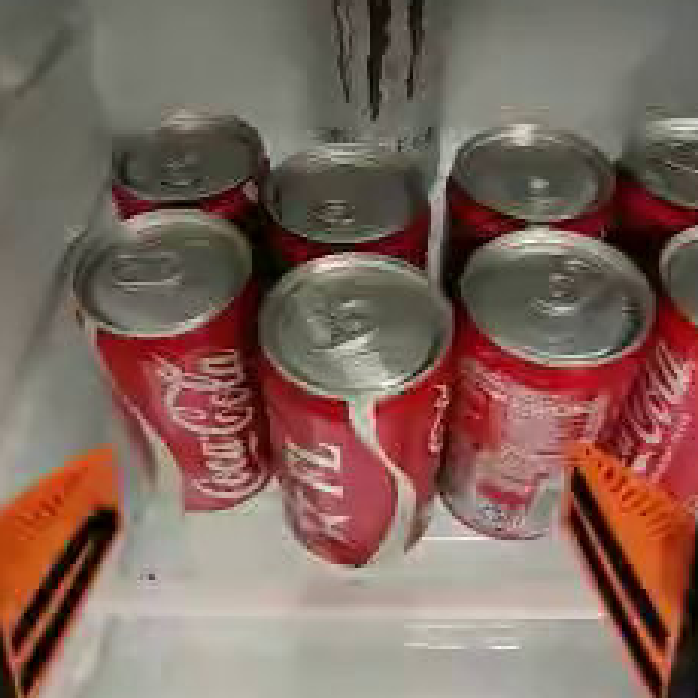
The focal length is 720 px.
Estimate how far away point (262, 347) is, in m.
0.192
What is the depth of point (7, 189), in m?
0.308
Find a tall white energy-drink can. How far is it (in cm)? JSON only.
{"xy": [377, 83], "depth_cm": 34.9}
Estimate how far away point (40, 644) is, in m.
0.147
